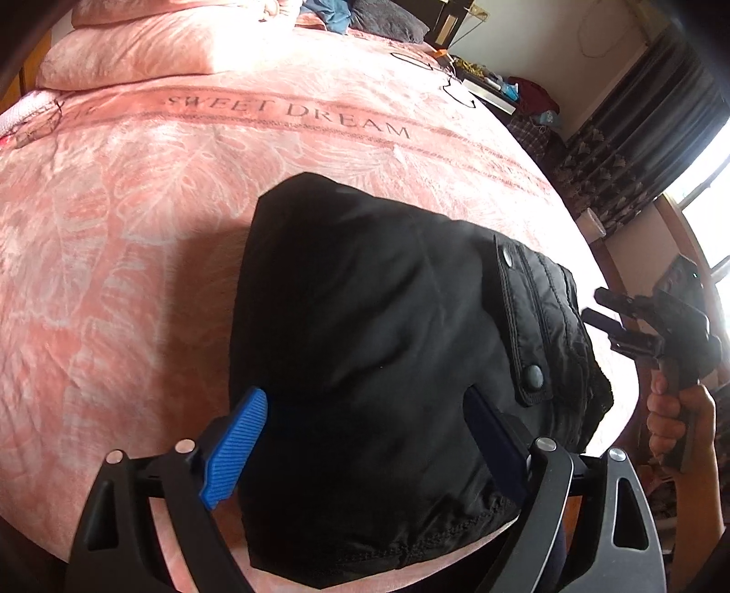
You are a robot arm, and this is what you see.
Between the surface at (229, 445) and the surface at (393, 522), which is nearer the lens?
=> the surface at (229, 445)
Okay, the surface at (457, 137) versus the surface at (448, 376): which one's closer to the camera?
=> the surface at (448, 376)
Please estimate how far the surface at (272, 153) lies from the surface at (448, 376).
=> 32.5cm
